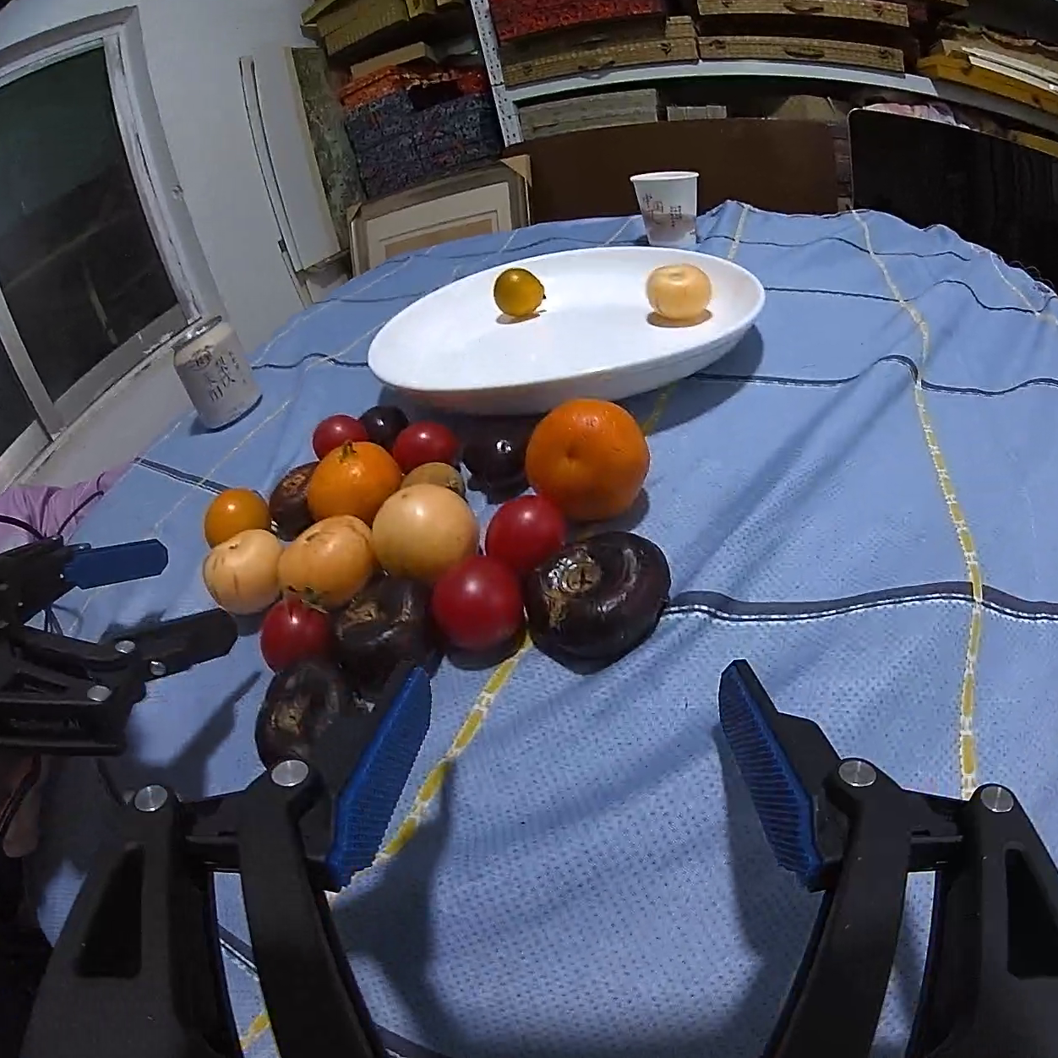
<question>Measured lengthwise in real life, which is shorter, the dark fruit at <595, 599> or the red tomato at <477, 599>?</question>
<answer>the red tomato</answer>
<question>With respect to the red tomato at <477, 599>, where is the plate at <449, 351> in depth from the camera: farther or closer?</question>
<answer>farther</answer>
<question>The pale yellow fruit at <679, 290> is fixed in place; which horizontal direction should the red tomato at <477, 599> be shifted to reach it?</question>
<answer>right</answer>
<question>Imagine the robot picked up the dark fruit at <595, 599> and placed it at the pale yellow fruit at <679, 290>. Would it have moved the object closer to the camera or farther from the camera?</question>
<answer>farther</answer>
